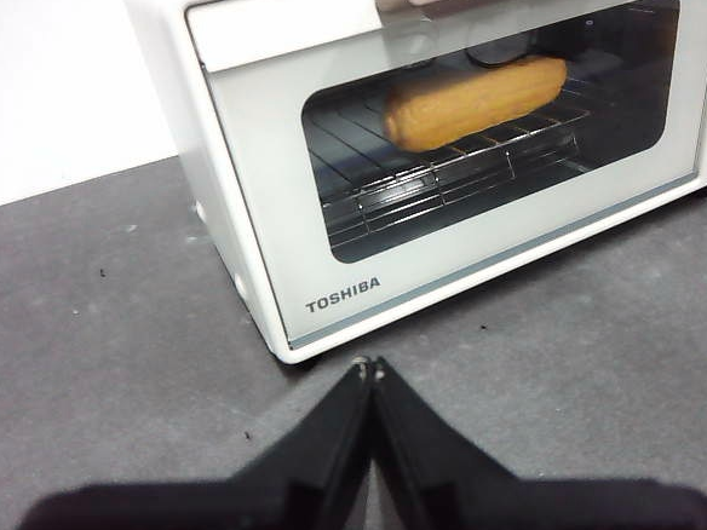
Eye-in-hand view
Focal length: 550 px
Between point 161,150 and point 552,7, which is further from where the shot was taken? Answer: point 161,150
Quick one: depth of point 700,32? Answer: 30.3 cm
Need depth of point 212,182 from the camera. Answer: 25.8 cm
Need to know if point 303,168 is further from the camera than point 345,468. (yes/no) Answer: yes
